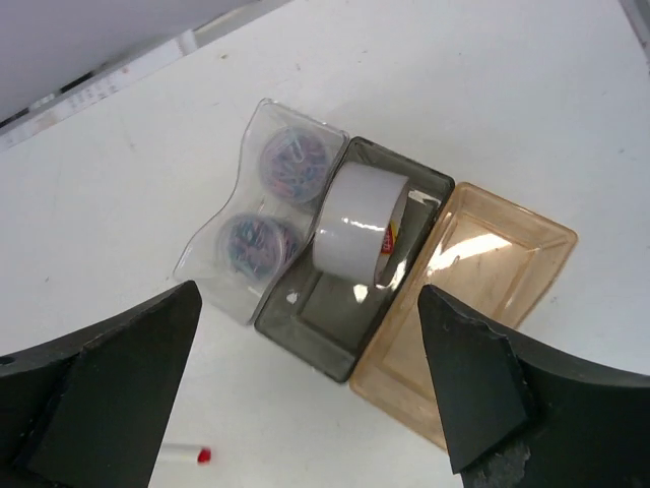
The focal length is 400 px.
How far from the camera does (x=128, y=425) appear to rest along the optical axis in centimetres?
9.8

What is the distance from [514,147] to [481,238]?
0.077 m

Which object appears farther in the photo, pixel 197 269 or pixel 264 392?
pixel 264 392

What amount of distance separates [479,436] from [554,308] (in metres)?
0.249

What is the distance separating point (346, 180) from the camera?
26.9 centimetres

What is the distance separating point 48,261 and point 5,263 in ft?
0.205

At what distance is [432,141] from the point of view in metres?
0.335

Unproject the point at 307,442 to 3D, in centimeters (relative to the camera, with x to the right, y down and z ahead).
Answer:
(-1.6, 16.6, 34.2)

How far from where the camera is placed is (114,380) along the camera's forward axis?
9.1cm

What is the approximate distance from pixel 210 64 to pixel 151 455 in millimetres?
383

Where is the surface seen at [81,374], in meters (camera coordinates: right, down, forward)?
(-0.049, 0.025, 0.079)

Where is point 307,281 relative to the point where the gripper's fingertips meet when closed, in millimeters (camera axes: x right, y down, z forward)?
(-9, 10, 197)

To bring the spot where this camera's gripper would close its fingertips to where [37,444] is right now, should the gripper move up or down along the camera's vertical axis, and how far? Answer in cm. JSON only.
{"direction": "down", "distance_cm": 1.7}

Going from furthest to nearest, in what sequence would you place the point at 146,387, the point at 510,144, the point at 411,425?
the point at 510,144
the point at 411,425
the point at 146,387

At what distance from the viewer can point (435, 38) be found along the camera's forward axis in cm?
34.2

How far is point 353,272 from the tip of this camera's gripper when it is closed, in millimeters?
127

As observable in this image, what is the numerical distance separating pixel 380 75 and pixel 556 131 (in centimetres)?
15.2

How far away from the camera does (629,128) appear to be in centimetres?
29.7

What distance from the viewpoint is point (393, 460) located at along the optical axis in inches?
12.67

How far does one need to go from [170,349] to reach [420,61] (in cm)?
32.2

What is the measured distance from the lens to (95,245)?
1.366 feet

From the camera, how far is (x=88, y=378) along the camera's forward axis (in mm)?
81

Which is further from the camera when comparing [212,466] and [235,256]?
[212,466]

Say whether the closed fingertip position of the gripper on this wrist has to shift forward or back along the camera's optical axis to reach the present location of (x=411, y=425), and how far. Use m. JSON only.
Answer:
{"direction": "forward", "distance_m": 0.108}

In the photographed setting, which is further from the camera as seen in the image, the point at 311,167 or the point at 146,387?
the point at 311,167

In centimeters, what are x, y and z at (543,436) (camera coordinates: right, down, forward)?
(3.7, 3.1, 6.6)

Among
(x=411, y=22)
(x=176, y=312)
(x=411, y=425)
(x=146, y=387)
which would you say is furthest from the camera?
(x=411, y=22)
